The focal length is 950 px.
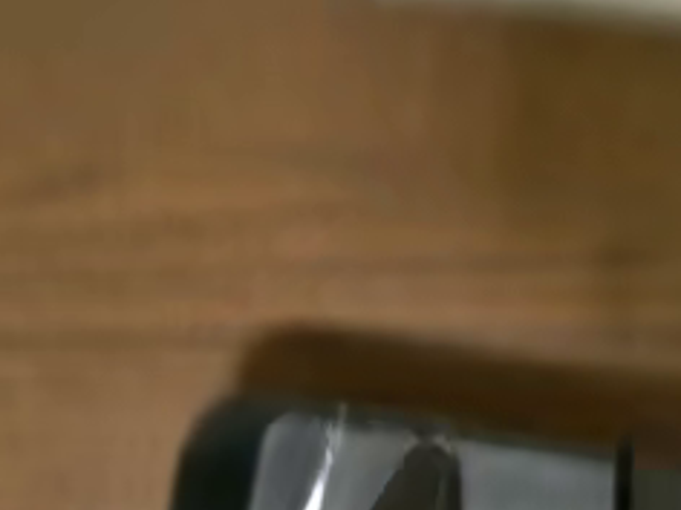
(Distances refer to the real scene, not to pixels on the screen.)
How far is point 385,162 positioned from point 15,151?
0.132 metres

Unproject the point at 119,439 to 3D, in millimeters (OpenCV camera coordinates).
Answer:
(-70, 61, 337)

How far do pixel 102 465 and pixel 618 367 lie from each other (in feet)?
0.569

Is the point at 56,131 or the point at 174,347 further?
the point at 56,131

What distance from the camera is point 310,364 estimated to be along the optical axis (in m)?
0.324

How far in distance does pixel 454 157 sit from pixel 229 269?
0.085 m

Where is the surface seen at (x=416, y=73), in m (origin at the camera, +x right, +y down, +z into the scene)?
(0.027, -0.063, 0.328)

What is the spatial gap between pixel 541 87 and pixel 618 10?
38mm

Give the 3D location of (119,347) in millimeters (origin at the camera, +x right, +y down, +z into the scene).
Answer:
(-71, 31, 341)

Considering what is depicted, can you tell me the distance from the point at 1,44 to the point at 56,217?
6.9 centimetres

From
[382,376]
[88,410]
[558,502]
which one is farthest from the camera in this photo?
[88,410]

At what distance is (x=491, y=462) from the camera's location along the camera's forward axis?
11.88 inches

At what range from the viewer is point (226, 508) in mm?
308

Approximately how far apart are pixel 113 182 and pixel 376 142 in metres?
0.093

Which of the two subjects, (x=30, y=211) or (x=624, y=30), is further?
(x=30, y=211)

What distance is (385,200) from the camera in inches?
12.81

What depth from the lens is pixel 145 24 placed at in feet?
1.166

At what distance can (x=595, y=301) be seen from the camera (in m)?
0.303

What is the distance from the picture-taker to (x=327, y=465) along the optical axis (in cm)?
31.3

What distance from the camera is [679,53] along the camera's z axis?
1.003 feet

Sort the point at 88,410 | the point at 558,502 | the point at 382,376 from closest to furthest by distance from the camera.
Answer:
the point at 558,502 → the point at 382,376 → the point at 88,410

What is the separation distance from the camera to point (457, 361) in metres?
0.311

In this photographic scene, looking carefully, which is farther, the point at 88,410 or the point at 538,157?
the point at 88,410
